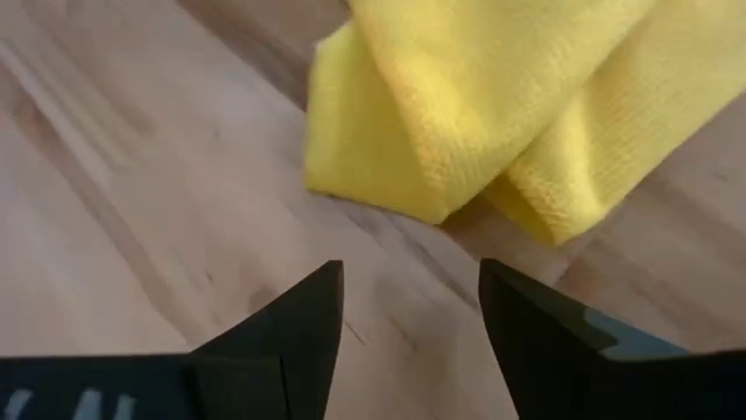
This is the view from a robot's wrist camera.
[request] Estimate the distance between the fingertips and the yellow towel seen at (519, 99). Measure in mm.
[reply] 55 millimeters.
